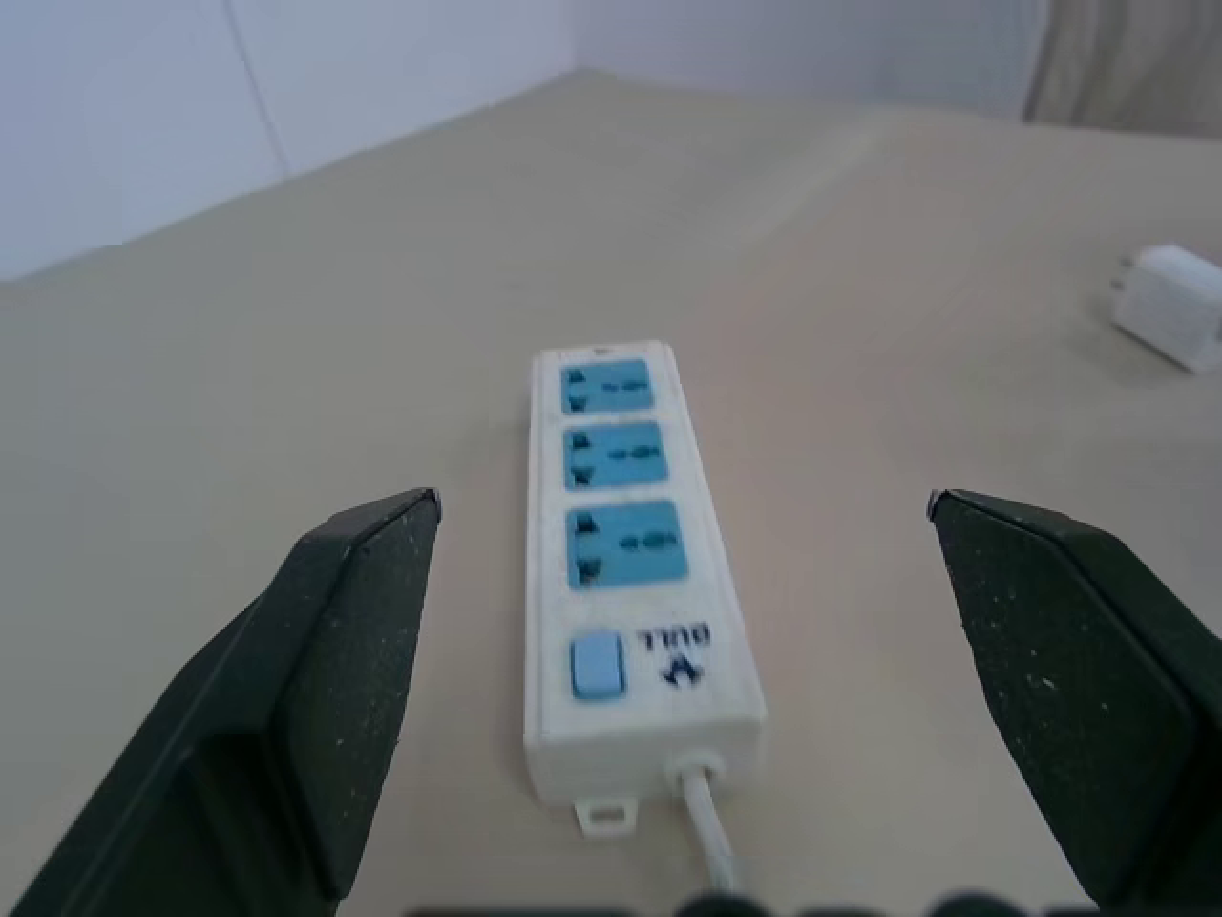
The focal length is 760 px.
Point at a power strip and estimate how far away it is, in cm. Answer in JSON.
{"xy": [642, 682], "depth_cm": 18.1}
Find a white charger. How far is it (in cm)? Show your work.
Position in the image: (1169, 291)
Edge pixels: (1167, 245), (1167, 356)
Apparent size = 356 - 245 = 111 px
Actual size ~ 5.1 cm
Depth = focal length * actual size / apparent size = 760 * 5.1 / 111 = 34.9 cm
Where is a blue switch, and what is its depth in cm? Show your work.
Position in the image: (596, 654)
Edge pixels: (572, 668), (622, 663)
Apparent size = sqrt((622 - 572)**2 + (668 - 663)**2) = 50 px
Actual size ~ 1.2 cm
Depth = focal length * actual size / apparent size = 760 * 1.2 / 50 = 18.2 cm
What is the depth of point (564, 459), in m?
0.251
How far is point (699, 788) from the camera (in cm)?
18.0
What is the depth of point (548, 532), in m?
0.225
